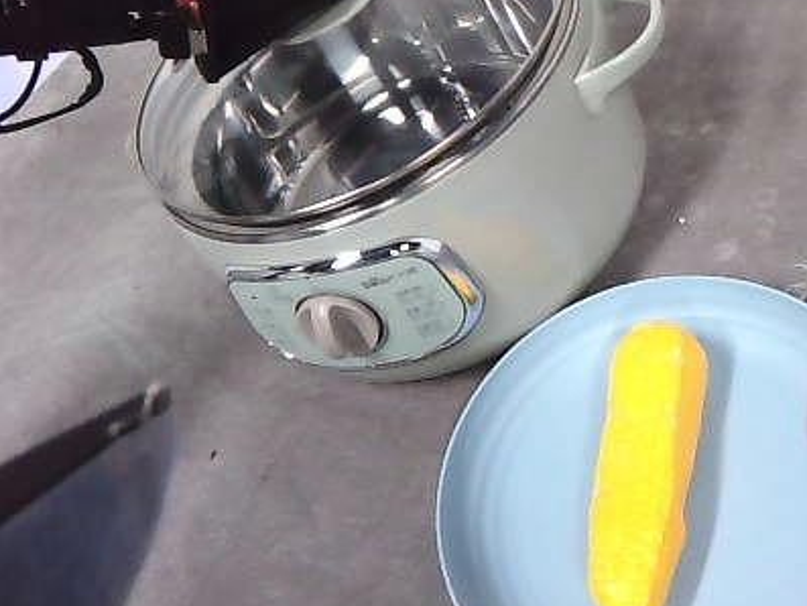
What's the distance from the claw tips to the corn at column 649, row 474? Don't use digits. Two hundred forty-seven millimetres
What's the distance from the claw tips to the plate at column 507, row 533? Don't use digits. Two hundred ninety-one millimetres
